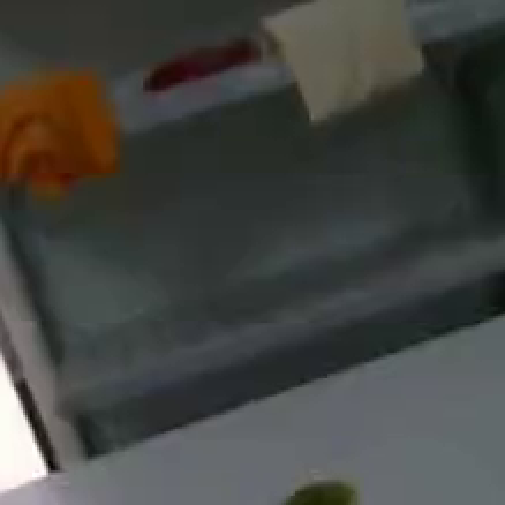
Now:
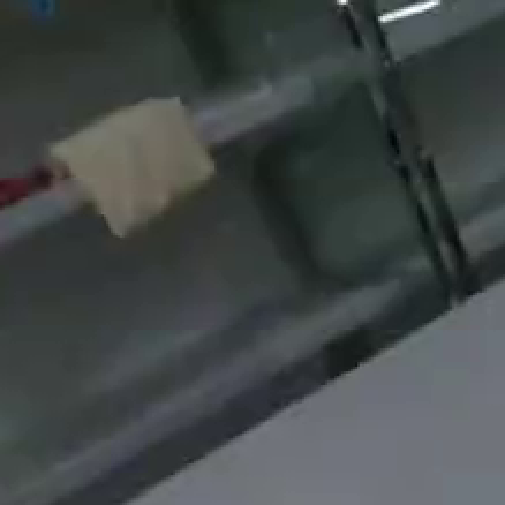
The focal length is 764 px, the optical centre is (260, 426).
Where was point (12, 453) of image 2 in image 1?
[167, 320]
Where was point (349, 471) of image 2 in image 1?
out of view
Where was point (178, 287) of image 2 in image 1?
[355, 186]
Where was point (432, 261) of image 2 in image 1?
out of view
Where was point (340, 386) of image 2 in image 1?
out of view
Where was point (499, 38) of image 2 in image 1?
out of view
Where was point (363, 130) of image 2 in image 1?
out of view
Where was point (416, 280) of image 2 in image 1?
out of view
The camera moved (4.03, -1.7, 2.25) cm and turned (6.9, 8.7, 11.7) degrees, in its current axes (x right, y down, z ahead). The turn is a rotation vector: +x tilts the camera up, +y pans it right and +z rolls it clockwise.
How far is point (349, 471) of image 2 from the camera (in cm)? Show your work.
Same point in image 1: out of view, so can't triangulate
Estimated depth: about 47.3 cm
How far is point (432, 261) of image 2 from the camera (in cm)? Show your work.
Same point in image 1: out of view, so can't triangulate
Estimated depth: about 123.4 cm
